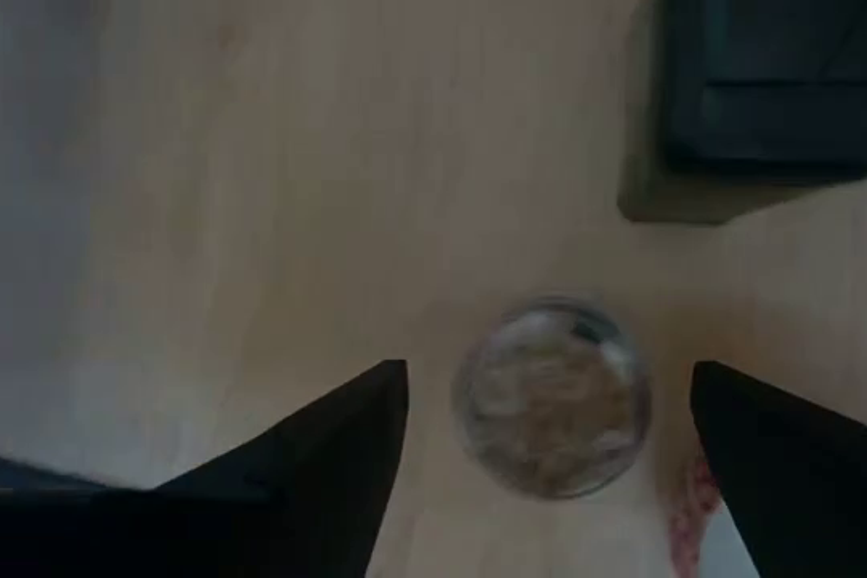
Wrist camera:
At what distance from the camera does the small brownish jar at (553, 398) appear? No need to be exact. The small brownish jar at (553, 398) lies at roughly 15 centimeters from the camera.
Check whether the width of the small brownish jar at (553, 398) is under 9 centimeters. yep
